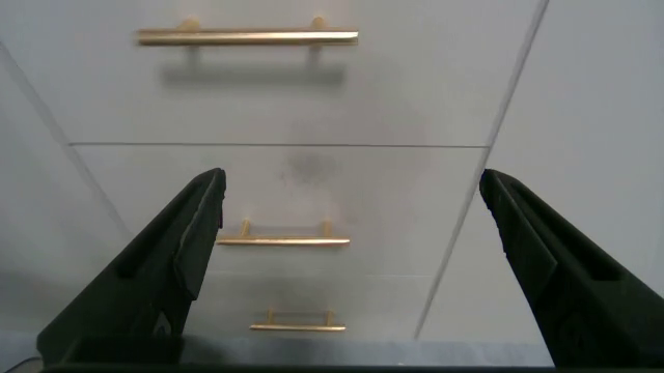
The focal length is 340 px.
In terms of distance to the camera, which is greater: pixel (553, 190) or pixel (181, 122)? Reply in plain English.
My answer is pixel (553, 190).
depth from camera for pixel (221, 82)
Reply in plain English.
Roughly 27.8 cm.
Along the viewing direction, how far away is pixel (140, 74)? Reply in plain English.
Approximately 27.1 cm.
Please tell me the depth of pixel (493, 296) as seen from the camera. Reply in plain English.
Its depth is about 56.2 cm.
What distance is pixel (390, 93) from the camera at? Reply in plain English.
Maybe 28.9 cm.
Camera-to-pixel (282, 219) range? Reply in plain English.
40.6 cm from the camera.
